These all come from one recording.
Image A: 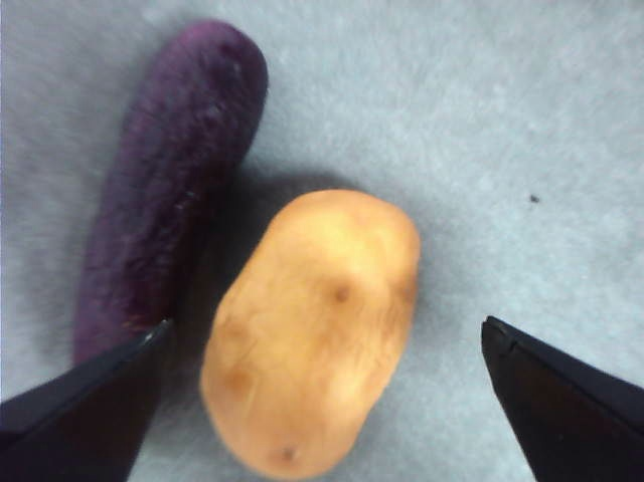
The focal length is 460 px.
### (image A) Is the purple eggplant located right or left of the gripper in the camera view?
left

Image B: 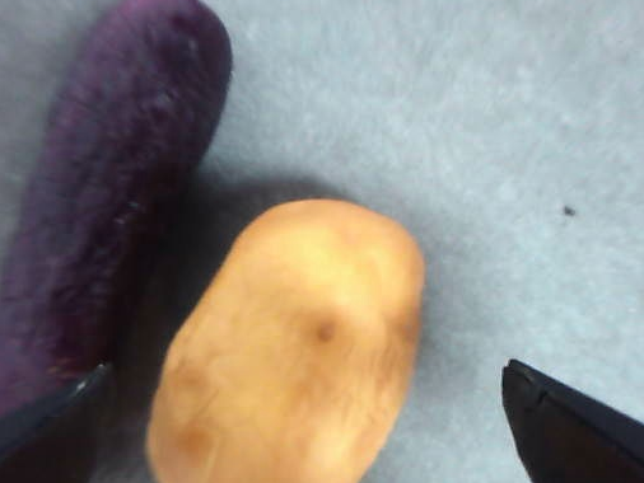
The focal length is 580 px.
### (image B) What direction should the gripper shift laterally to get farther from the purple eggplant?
right

